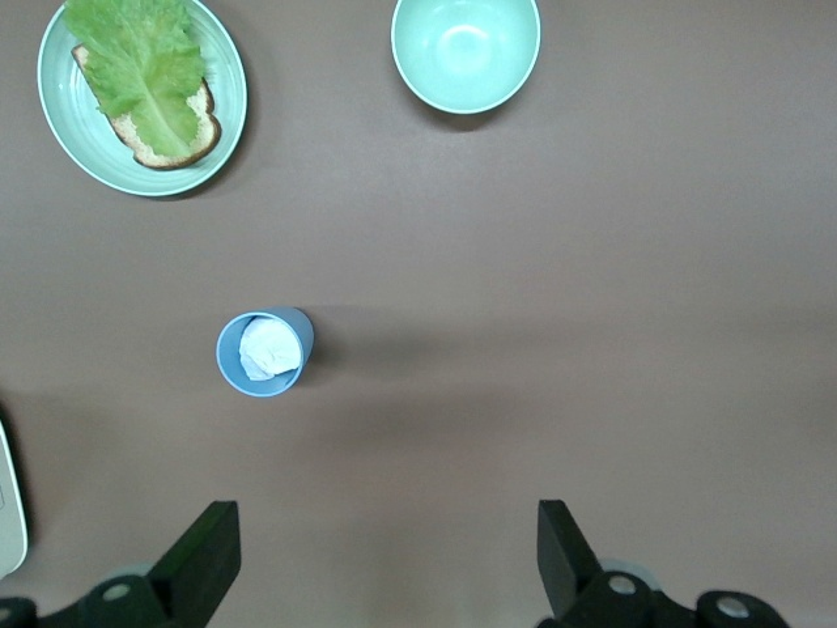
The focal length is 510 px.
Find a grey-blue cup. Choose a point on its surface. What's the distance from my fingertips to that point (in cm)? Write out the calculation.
Where the fingertips would meet: at (390, 511), depth ≈ 16.4 cm
Grey-blue cup: at (228, 356), depth ≈ 47.4 cm
Forward = object depth - fingertip depth = 47.4 - 16.4 = 31.0 cm
Right of the fingertips ≈ -17.2 cm
Down from the fingertips ≈ -2.8 cm
Total distance = sqrt(forward^2 + right^2 + down^2) = sqrt(31.0^2 + (-17.2)^2 + (-2.8)^2) = 35.6 cm
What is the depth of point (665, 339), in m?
0.558
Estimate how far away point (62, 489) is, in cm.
58.6
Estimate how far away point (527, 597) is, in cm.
62.0
